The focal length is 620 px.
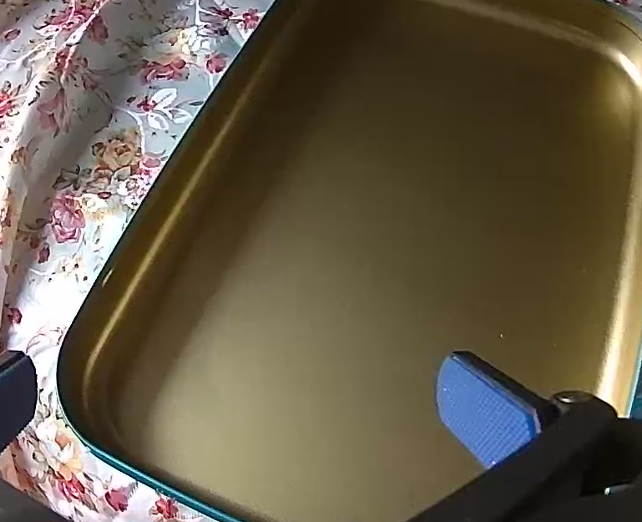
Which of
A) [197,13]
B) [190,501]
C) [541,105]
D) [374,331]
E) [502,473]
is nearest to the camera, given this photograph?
[502,473]

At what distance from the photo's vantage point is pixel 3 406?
110 mm

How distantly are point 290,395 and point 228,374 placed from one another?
26 millimetres

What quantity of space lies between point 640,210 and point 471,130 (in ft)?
0.29

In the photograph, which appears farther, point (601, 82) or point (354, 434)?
point (601, 82)

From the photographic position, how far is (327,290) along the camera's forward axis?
254 millimetres

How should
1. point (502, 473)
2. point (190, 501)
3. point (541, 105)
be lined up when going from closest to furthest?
1. point (502, 473)
2. point (190, 501)
3. point (541, 105)

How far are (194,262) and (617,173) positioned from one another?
0.20m

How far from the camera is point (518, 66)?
302mm

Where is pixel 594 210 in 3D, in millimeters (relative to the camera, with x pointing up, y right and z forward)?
(21, 125, 263)

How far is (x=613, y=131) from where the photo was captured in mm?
282

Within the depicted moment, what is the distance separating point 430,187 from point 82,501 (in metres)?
0.20

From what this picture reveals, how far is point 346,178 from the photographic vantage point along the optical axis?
0.908 feet

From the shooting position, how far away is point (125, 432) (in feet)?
0.75

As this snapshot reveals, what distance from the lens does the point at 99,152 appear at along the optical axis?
0.969 feet

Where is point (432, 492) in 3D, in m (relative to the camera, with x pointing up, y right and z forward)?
(-0.085, 0.042, 0.215)

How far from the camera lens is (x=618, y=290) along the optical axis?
0.25 meters

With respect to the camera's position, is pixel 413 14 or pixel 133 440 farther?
pixel 413 14

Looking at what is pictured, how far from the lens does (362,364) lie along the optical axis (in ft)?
0.78

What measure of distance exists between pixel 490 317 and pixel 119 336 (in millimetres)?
149

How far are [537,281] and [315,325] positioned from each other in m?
0.09

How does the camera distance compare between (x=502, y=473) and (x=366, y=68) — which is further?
(x=366, y=68)

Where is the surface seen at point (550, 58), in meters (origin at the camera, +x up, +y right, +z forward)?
(0.105, 0.125, 0.304)
